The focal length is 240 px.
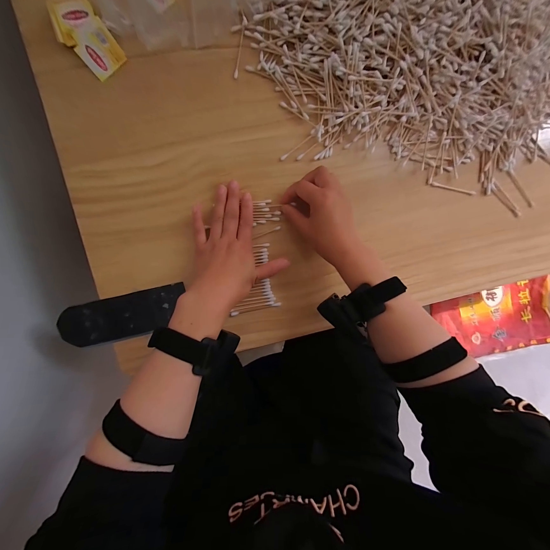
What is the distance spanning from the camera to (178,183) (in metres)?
0.332

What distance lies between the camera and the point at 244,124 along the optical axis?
1.095 ft

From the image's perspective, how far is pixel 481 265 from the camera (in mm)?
389

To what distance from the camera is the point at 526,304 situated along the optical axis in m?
1.002

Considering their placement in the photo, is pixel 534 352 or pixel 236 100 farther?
pixel 534 352

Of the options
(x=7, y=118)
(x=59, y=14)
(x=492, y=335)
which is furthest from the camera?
(x=492, y=335)

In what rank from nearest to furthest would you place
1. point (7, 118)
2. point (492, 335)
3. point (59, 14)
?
point (59, 14) < point (7, 118) < point (492, 335)

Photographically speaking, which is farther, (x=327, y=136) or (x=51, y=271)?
(x=51, y=271)

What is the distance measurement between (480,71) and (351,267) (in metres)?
0.335

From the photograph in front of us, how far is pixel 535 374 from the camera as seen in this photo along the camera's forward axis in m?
1.052

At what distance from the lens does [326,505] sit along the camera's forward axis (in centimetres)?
20.7

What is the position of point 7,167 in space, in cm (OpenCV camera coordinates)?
(-40.9, -16.4, 36.9)

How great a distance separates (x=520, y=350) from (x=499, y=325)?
150 millimetres

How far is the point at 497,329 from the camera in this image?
1002 mm

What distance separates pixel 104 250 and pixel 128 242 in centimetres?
3.0

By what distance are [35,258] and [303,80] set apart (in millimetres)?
497

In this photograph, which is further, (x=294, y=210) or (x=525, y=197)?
(x=525, y=197)

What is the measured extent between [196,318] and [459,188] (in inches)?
16.65

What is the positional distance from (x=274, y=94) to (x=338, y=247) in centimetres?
23.0

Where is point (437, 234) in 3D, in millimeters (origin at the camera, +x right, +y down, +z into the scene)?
(253, -64, 376)

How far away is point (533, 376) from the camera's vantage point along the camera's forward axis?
1.056 meters

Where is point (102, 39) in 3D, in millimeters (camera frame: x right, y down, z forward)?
(-211, -288, 294)

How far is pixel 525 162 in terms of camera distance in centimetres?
38.2
